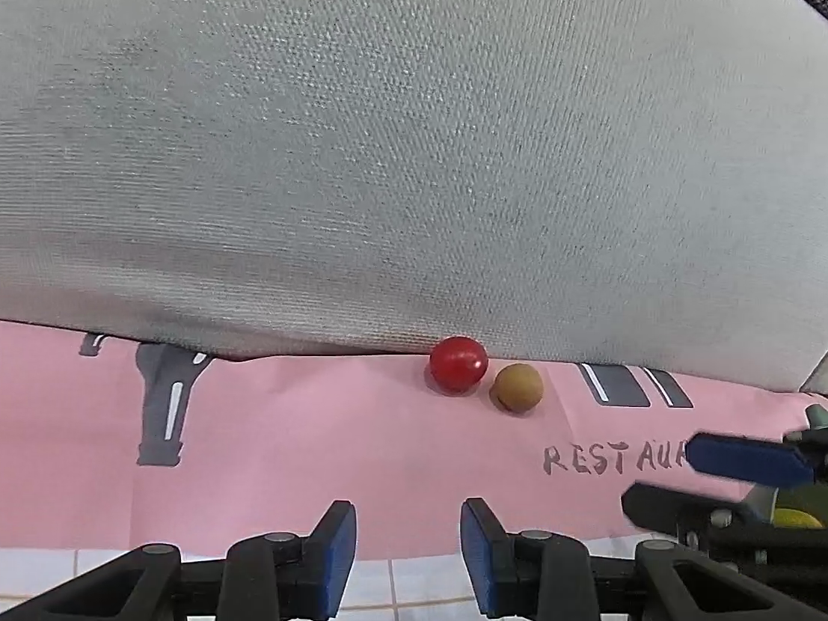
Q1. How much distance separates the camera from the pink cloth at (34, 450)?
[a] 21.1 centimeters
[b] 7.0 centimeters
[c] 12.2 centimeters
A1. a

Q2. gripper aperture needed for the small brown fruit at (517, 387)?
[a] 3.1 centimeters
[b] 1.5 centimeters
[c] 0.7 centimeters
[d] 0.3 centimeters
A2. a

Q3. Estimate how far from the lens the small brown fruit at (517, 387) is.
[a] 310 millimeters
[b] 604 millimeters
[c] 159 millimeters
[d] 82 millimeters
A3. a

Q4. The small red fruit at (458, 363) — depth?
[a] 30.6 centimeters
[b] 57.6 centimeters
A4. a

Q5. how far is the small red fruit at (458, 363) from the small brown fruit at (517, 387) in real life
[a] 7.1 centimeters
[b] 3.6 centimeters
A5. b

